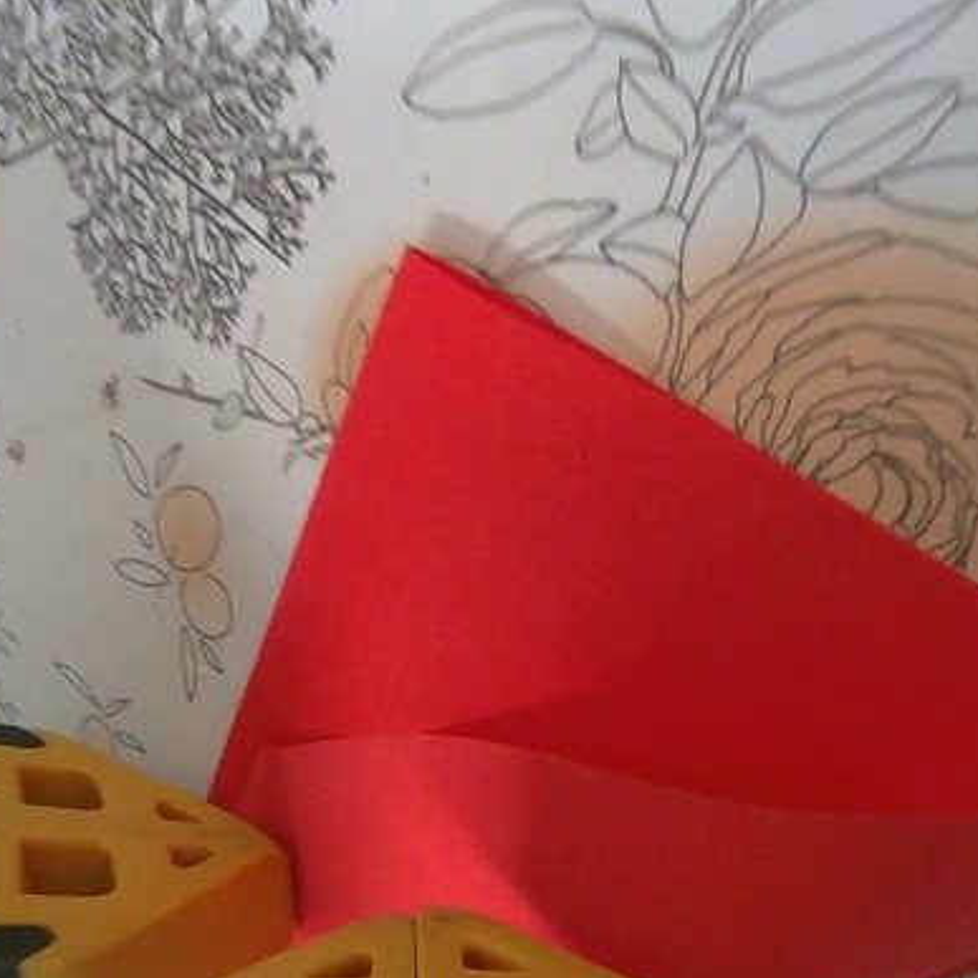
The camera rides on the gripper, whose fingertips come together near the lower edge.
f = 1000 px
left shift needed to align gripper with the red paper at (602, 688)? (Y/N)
N
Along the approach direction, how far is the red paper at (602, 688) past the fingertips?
Roughly 11 millimeters.
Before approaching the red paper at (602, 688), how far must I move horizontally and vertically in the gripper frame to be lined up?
17 millimeters right and 23 millimeters up.
